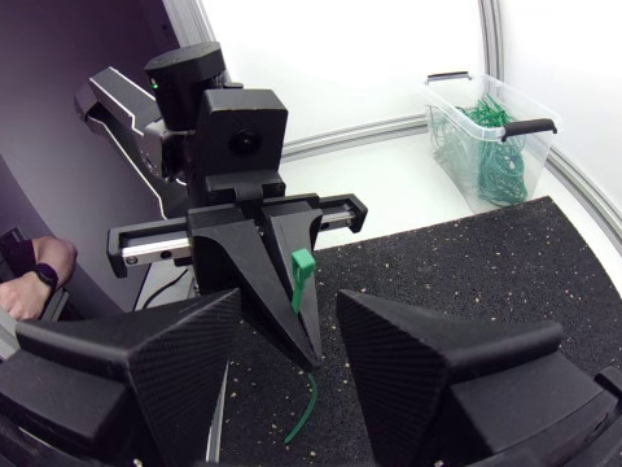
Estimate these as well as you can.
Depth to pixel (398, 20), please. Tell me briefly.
Roughly 21.4 in from the viewpoint.
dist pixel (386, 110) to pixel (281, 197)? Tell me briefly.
About 25.7 in, straight-line.
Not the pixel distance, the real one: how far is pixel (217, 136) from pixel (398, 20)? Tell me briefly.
About 26.0 in, straight-line.
